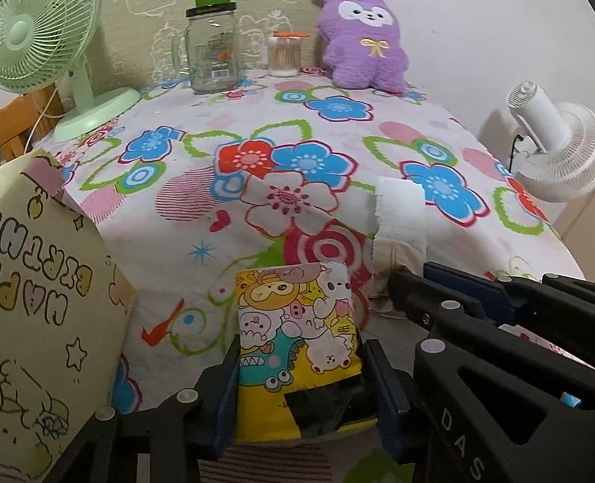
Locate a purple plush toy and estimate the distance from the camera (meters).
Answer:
(364, 43), 0.346 meters

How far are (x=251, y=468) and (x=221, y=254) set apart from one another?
0.383 feet

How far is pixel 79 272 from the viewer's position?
9.0 cm

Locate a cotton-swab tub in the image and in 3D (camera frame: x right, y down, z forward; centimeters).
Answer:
[285,55], at (-2.1, -31.1, 39.9)

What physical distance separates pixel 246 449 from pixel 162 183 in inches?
7.99

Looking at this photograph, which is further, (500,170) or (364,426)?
(500,170)

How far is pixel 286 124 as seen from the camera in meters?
0.283

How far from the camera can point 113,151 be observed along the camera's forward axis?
10.48 inches

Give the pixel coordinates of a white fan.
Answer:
(556, 145)

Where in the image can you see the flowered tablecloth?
(218,177)

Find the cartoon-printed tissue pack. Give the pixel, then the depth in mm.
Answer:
[297, 340], 102 mm

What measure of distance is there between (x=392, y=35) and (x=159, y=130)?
375mm

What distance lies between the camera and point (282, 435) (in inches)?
3.11

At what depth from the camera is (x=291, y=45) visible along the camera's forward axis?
0.380 meters

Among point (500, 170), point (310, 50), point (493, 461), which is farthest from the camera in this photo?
point (310, 50)

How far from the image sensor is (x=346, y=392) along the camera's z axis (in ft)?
0.294

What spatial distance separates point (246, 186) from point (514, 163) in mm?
627

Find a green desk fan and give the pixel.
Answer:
(42,39)

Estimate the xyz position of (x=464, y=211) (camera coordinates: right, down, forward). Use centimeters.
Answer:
(13.2, -2.7, 19.8)

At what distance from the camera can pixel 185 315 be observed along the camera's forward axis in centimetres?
13.6

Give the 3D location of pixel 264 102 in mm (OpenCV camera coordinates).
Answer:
(-42, -180, 333)

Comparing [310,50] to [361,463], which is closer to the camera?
[361,463]

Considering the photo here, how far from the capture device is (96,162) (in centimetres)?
25.5
